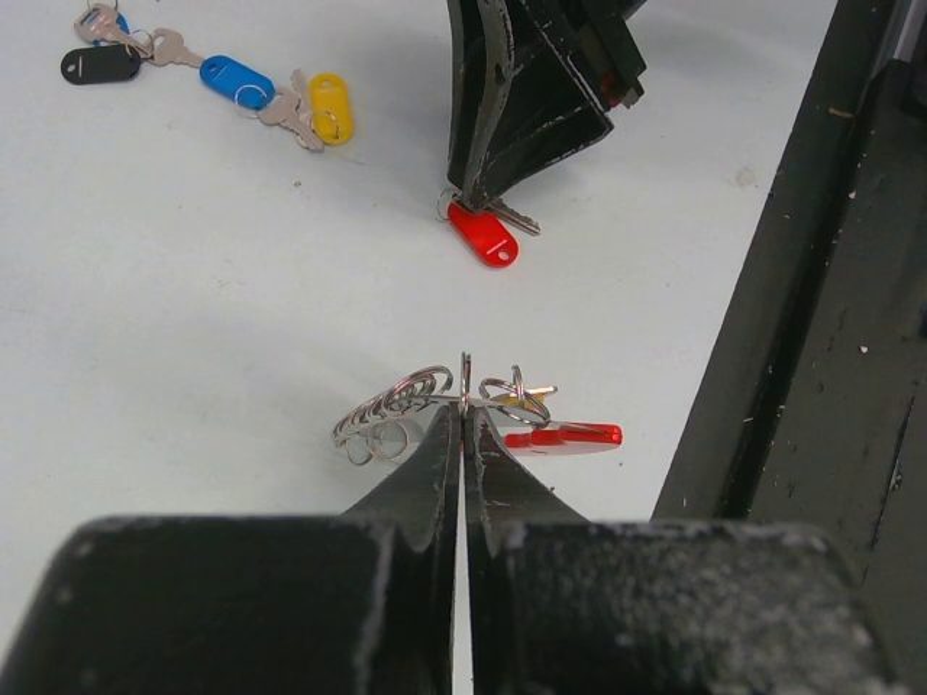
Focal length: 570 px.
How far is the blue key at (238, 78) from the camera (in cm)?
33.9
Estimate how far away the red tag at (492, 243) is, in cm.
32.2
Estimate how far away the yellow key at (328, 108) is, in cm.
32.6
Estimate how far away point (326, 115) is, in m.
0.32
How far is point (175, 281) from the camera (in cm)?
30.5
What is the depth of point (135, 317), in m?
0.30
